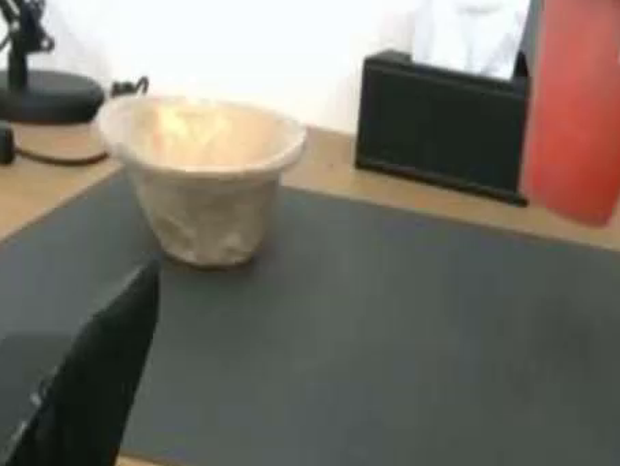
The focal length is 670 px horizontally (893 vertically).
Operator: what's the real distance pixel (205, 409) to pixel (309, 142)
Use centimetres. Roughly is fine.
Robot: approx 53 centimetres
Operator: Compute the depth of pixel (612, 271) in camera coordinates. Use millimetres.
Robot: Pixel (612, 271) sits about 577 millimetres away.
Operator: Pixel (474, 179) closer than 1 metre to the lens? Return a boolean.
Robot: true
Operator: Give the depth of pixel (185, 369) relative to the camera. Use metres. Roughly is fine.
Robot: Estimated at 0.38 metres.
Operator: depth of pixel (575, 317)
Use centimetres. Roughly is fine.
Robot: The depth is 49 centimetres.
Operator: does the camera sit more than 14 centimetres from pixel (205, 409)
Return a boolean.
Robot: true
